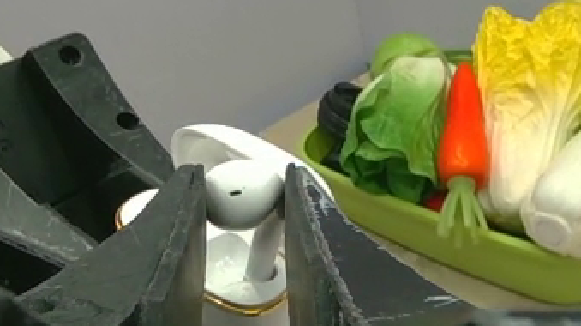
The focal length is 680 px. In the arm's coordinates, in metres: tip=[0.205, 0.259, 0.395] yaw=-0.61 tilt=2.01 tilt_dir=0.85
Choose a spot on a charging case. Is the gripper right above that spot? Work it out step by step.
Charging case: at (244, 311)
Going straight down, the gripper lands at: (245, 180)
Error right in the picture ~ -0.006 m
Error up in the picture ~ -0.013 m
Picture right, in the arm's axes = (cos(yaw), sin(yaw)) = (cos(-0.61), sin(-0.61)) = (0.820, -0.573)
Picture up, in the arm's axes = (-sin(yaw), cos(yaw)) = (0.573, 0.820)
Move = error right * picture right + error up * picture up = -0.006 * (0.820, -0.573) + (-0.013) * (0.573, 0.820) = (-0.012, -0.007) m
New position = tip + move = (0.205, 0.259) + (-0.012, -0.007) = (0.193, 0.252) m
Length of the move = sqrt((-0.012)**2 + (-0.007)**2) = 0.014 m
Lined up (within 0.02 m)? 0.014 < 0.02, so yes
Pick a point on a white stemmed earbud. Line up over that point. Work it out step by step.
White stemmed earbud: at (244, 187)
Going straight down, the gripper lands at: (245, 180)
Error right in the picture ~ 0.000 m
Error up in the picture ~ -0.007 m
Picture right, in the arm's axes = (cos(yaw), sin(yaw)) = (cos(-0.61), sin(-0.61)) = (0.820, -0.573)
Picture up, in the arm's axes = (-sin(yaw), cos(yaw)) = (0.573, 0.820)
Move = error right * picture right + error up * picture up = 0.000 * (0.820, -0.573) + (-0.007) * (0.573, 0.820) = (-0.004, -0.006) m
New position = tip + move = (0.205, 0.259) + (-0.004, -0.006) = (0.201, 0.253) m
Length of the move = sqrt((-0.004)**2 + (-0.006)**2) = 0.007 m
Lined up before moving (within 0.02 m)? 0.007 < 0.02, so yes
